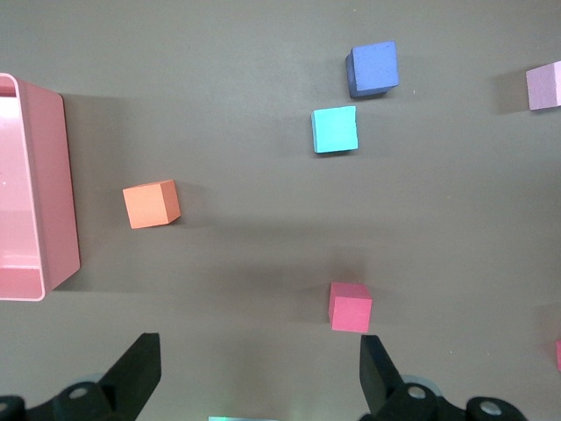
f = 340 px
Depth-wise, along the approach, the blue block at (x=372, y=74) lies in front of the fingers by thirty-two centimetres.
The in-plane displacement between the gripper axis and the blue block at (x=372, y=74) amounts to thirteen centimetres to the right and twenty-three centimetres up.
